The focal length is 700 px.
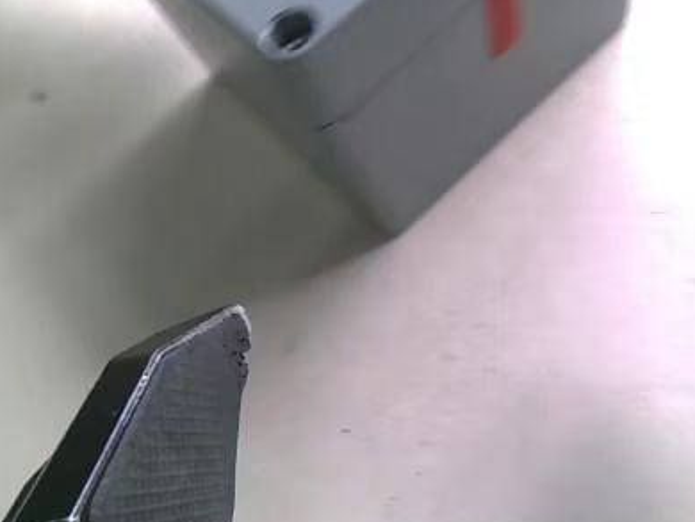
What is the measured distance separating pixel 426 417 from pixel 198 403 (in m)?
0.061

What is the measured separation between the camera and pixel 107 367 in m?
0.080

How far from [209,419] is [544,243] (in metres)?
0.083

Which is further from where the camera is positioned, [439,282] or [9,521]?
[439,282]

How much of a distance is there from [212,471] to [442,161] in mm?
81

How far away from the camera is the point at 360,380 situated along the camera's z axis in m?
0.144

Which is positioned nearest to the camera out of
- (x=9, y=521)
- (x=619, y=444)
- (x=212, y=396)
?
(x=9, y=521)

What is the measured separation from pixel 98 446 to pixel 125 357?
0.014m

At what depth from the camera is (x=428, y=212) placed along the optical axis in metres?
0.154

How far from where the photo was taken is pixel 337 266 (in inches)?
6.13

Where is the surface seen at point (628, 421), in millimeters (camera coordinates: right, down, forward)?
(51, 29, 123)

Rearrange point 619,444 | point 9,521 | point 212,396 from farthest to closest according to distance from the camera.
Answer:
point 619,444 > point 212,396 > point 9,521

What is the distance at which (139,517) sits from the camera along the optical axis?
0.228 feet

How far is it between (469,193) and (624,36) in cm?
5.3

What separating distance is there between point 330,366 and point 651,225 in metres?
0.072

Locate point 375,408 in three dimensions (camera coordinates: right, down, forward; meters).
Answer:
(0.006, 0.030, 0.140)

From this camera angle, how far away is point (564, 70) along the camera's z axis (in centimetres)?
15.1

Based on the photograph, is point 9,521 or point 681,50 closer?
point 9,521

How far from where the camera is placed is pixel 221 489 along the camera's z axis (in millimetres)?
89

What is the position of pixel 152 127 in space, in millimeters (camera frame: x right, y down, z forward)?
(-51, -35, 189)

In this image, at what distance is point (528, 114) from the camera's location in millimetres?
154

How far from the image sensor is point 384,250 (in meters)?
0.154
